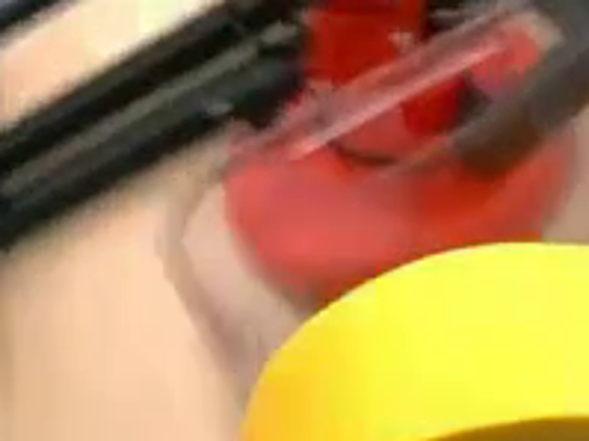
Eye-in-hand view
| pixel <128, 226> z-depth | 48.4 centimetres. |
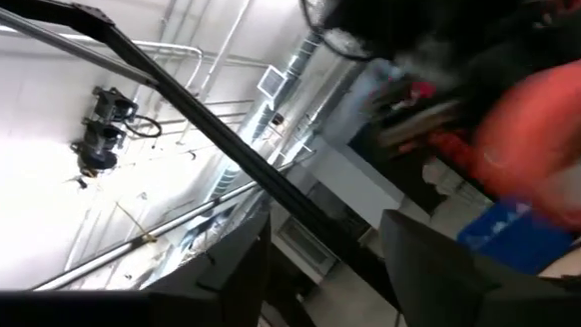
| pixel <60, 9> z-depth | 61.5 centimetres. |
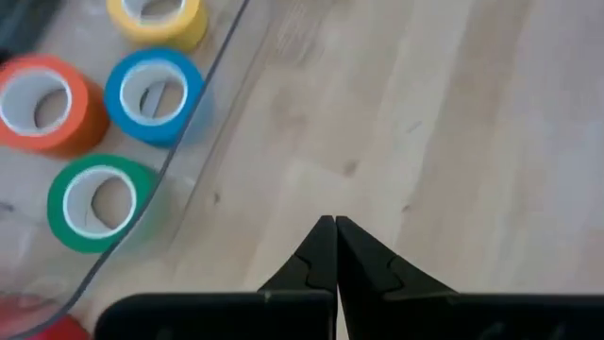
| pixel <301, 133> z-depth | 22.8 centimetres. |
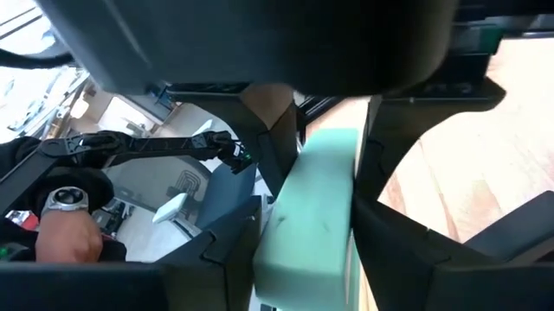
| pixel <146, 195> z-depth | 159.0 centimetres. |
